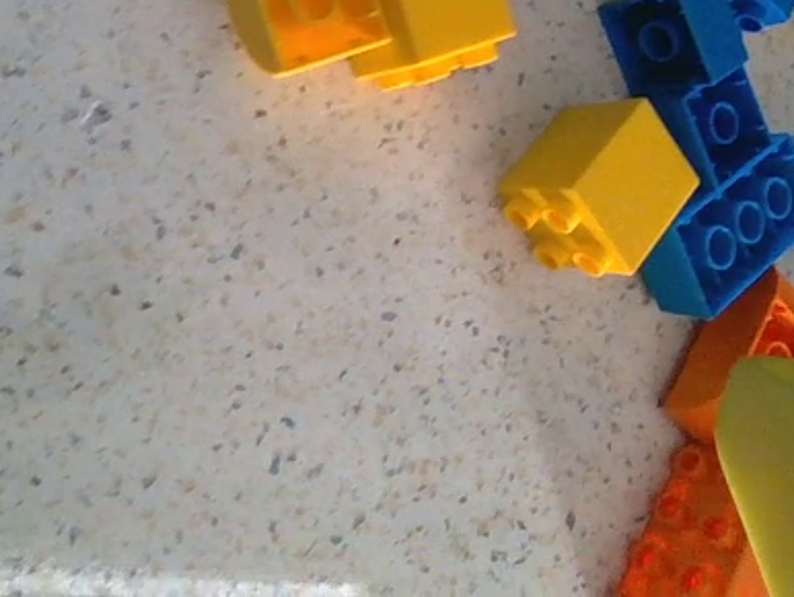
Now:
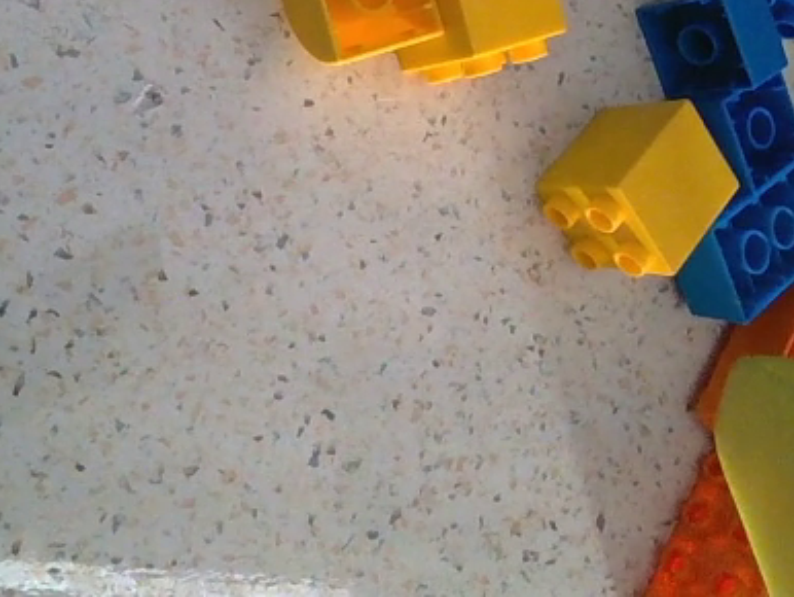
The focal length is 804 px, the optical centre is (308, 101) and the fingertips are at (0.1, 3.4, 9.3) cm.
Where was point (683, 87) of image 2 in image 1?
[646, 84]
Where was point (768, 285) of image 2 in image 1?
[734, 279]
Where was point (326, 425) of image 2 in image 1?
[285, 432]
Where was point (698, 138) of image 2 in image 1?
[655, 137]
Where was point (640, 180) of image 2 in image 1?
[596, 180]
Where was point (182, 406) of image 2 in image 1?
[137, 418]
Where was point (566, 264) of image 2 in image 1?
[530, 265]
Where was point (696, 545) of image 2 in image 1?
[667, 540]
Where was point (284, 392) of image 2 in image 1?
[242, 401]
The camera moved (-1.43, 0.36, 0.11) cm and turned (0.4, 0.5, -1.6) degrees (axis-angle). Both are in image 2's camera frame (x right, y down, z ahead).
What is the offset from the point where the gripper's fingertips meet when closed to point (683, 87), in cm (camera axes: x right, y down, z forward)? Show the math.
Same point in image 1: (646, 84)
Lens distortion: small
Without the rotation = (646, 84) rotated by (-0.4, -0.5, 1.6) degrees = (638, 99)
Parallax in x = 638 - 683 = -45 px
Pixels from centre = 638 - 308 = 330 px
Depth = (focal length * move right - pixels from centre * move ahead) / parallax = (804 * (-1.43) - 330 * 0.11) / (-45) = (-1149.72 - 36.3) / (-45) = -1186.02 / (-45) = 26.4 cm
Right of the camera = (x - centre x) * depth / focal length = (683 - 308) * 26.4 / 804 = 12.3 cm
Down from the camera = (y - centre y) * depth / focal length = (87 - 101) * 26.4 / 804 = -0.5 cm
Offset = (right, down, depth) - fingertips = (12.3, -0.5, 26.4) - (0.1, 3.4, 9.3) = (12.2, -3.9, 17.1) cm
If I closed now, would that point be between the fingertips? no
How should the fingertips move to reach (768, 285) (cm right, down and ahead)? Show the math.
Same point in image 1: (734, 279)
Lens distortion: small
Without the rotation = (734, 279) rotated by (-0.4, -0.5, 1.6) degrees = (721, 296)
Parallax in x = 721 - 768 = -47 px
Pixels from centre = 721 - 308 = 413 px
Depth = (focal length * move right - pixels from centre * move ahead) / parallax = (804 * (-1.43) - 413 * 0.11) / (-47) = (-1149.72 - 45.43) / (-47) = -1195.15 / (-47) = 25.4 cm
Right of the camera ~ 14.7 cm
Down from the camera ~ 5.9 cm
Offset = (right, down, depth) - fingertips = (14.7, 5.9, 25.4) - (0.1, 3.4, 9.3) = (14.6, 2.5, 16.1) cm
If I closed now, would that point be between the fingertips? no
